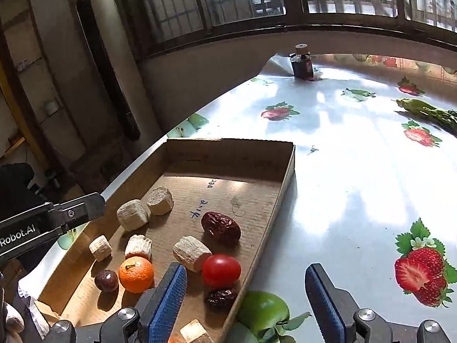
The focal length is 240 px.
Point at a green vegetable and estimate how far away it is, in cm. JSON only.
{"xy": [421, 109], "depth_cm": 33.5}
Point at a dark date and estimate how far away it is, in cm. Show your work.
Position in the image: (219, 226)
Endpoints: (202, 217), (240, 237)
Size in pixels = √((240 − 202)² + (237 − 217)²) = 43 px
Actual size ≈ 4.3 cm
Depth = focal length × actual size ÷ size in pixels = 240 × 4.3 ÷ 43 = 24.0 cm
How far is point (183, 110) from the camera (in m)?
1.824
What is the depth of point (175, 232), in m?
0.254
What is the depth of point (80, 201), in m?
0.139
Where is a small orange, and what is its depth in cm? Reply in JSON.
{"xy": [135, 273], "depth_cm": 19.1}
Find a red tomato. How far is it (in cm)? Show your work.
Position in the image: (221, 270)
Endpoints: (203, 265), (238, 277)
Size in pixels = √((238 − 203)² + (277 − 265)²) = 37 px
Actual size ≈ 3.1 cm
Depth = focal length × actual size ÷ size in pixels = 240 × 3.1 ÷ 37 = 20.1 cm
